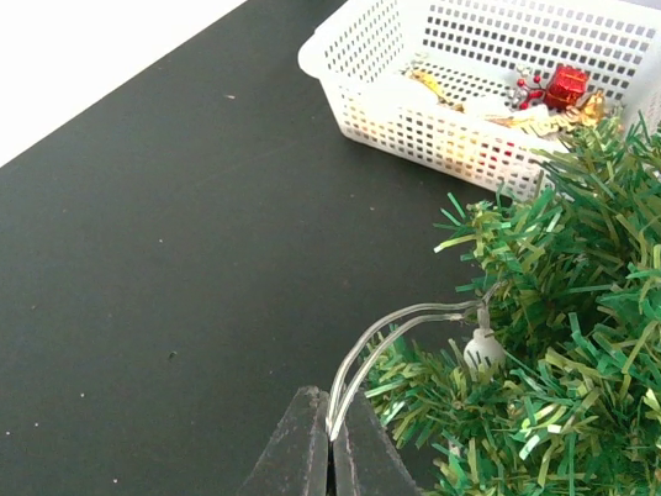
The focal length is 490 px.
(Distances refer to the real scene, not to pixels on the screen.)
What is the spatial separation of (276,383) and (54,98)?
428mm

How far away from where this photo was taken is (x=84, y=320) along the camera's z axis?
414 mm

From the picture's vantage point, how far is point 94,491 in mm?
332

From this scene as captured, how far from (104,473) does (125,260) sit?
18.7 centimetres

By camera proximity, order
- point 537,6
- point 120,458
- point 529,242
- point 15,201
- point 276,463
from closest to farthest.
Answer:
1. point 276,463
2. point 529,242
3. point 120,458
4. point 15,201
5. point 537,6

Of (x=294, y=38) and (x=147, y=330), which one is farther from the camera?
(x=294, y=38)

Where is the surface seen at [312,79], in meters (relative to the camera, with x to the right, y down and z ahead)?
(-0.023, -0.215, 0.615)

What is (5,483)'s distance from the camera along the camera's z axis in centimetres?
33.7

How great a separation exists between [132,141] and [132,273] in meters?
0.188

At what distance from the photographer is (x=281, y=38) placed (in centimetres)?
67.5

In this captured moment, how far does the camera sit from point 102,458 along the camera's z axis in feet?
1.134

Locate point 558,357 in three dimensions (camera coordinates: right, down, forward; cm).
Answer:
(6.3, 3.0, 13.2)

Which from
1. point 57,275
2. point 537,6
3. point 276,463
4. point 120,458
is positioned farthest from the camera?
point 537,6

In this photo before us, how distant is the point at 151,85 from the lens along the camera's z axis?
0.615 m

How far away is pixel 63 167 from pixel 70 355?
0.238 metres

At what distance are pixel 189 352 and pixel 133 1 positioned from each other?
44.7 cm

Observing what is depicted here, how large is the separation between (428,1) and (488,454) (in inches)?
22.99

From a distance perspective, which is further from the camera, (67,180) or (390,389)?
(67,180)

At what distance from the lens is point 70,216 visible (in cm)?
48.5

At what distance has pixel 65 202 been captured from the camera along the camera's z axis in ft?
1.627

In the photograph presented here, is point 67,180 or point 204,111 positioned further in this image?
point 204,111

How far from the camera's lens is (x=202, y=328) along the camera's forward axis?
40.6cm

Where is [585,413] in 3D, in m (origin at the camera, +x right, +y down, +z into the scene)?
(0.068, 0.044, 0.128)
